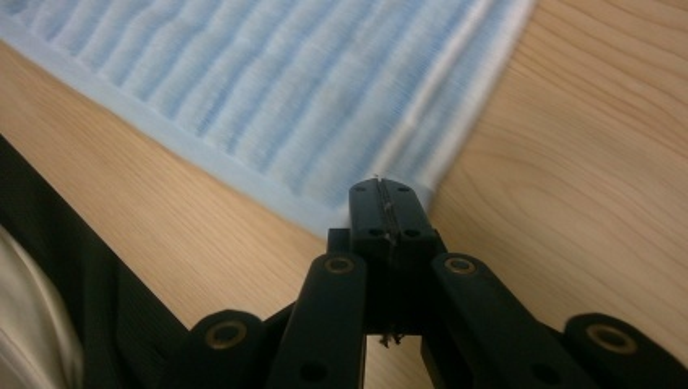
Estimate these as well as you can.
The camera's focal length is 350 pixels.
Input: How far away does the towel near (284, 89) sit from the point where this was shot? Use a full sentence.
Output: The distance from the camera to the towel near (284, 89) comes out to 0.166 m.
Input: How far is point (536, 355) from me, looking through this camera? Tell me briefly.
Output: The camera sees point (536, 355) at a depth of 0.050 m.
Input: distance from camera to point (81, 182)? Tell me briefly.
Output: Point (81, 182) has a depth from the camera of 0.177 m.
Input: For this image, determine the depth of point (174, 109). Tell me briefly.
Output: Along the camera's viewing axis, point (174, 109) is 0.175 m out.
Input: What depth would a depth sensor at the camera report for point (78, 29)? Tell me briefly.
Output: Point (78, 29) appears at a camera distance of 0.198 m.
